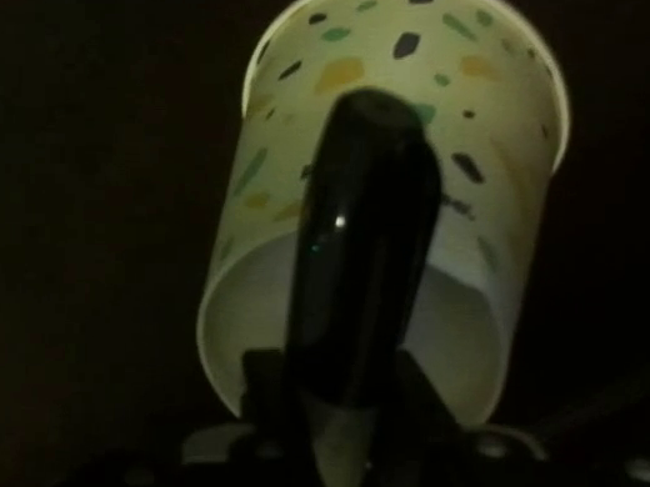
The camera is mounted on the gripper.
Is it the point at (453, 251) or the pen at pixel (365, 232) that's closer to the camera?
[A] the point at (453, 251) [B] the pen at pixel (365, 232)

B

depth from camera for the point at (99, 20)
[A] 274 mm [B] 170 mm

A

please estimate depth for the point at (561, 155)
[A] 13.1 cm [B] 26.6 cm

B

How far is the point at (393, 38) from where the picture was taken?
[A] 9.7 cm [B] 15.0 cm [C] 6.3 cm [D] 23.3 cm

D

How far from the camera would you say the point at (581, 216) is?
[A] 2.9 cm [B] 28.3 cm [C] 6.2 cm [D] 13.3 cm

B

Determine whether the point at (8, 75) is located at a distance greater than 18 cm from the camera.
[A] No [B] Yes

B

